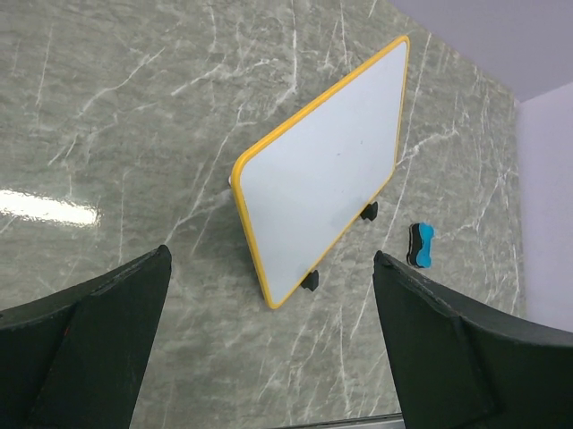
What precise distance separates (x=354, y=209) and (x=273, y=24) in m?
0.287

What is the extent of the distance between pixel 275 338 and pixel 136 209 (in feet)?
0.722

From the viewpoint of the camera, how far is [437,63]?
701 millimetres

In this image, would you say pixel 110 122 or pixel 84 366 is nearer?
pixel 84 366

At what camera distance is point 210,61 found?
17.12 inches

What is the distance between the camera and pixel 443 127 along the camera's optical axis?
0.680 metres

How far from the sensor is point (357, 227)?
20.54 inches

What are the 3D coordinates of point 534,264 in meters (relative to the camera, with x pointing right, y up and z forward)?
(0.561, -0.106, 0.778)

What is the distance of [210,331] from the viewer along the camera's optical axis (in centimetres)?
38.6

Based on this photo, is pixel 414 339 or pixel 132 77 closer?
pixel 414 339

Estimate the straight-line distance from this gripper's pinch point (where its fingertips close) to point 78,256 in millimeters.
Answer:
264

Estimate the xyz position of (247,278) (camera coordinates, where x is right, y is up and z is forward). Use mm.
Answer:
(-45, -73, 417)

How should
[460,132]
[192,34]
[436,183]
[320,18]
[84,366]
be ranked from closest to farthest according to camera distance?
[84,366]
[192,34]
[320,18]
[436,183]
[460,132]

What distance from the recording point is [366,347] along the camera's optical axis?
49.8 centimetres

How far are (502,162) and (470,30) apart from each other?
0.292 metres

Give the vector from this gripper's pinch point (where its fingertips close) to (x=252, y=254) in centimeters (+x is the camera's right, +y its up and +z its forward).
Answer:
(-2.4, -1.7, 17.7)

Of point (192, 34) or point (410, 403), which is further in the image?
point (192, 34)

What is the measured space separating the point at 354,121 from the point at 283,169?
0.397 feet

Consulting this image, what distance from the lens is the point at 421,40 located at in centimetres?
68.5

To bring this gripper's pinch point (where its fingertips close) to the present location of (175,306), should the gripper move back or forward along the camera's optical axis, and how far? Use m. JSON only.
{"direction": "forward", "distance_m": 0.221}

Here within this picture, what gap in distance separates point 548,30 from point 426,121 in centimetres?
31.8

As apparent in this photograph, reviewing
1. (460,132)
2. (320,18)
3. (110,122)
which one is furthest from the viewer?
(460,132)

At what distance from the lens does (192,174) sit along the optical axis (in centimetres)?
40.0

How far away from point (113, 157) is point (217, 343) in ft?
0.748

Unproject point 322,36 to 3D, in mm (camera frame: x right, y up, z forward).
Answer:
(59, 282, 543)

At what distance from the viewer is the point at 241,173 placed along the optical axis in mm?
266

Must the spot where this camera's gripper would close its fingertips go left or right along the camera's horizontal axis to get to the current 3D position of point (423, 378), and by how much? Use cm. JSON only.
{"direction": "right", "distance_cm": 4.4}
